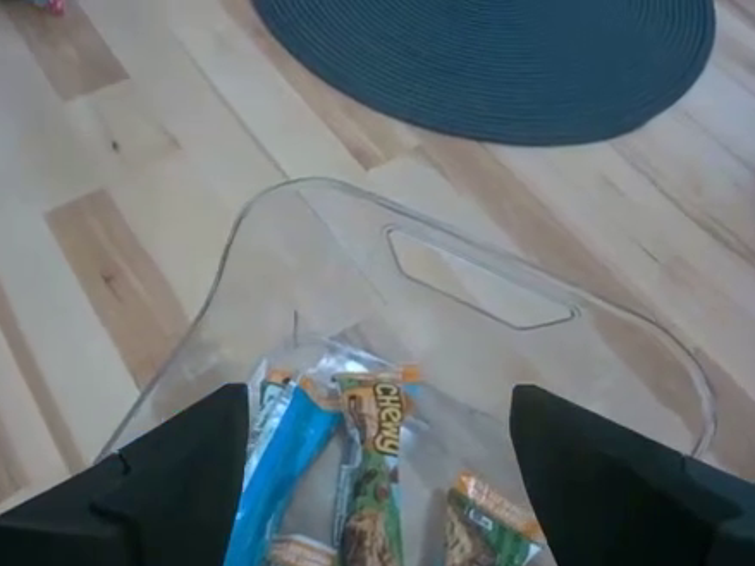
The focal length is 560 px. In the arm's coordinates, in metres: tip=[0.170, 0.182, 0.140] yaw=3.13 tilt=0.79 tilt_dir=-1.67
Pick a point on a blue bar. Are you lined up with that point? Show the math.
Blue bar: pixel (265, 491)
Going straight down, the gripper lands at: (320, 497)
Error right in the picture ≈ -0.025 m
Error up in the picture ≈ -0.001 m
Picture right, in the arm's axes = (cos(yaw), sin(yaw)) = (cos(3.13), sin(3.13)) = (-1.000, 0.012)
Picture up, in the arm's axes = (-sin(yaw), cos(yaw)) = (-0.012, -1.000)
Move = error right * picture right + error up * picture up = -0.025 * (-1.000, 0.012) + (-0.001) * (-0.012, -1.000) = (0.025, 0.001) m
New position = tip + move = (0.170, 0.182) + (0.025, 0.001) = (0.195, 0.183) m
Length of the move = sqrt(0.025^2 + 0.001^2) = 0.025 m
Lined up (within 0.02 m)? 0.025 >= 0.02, so no
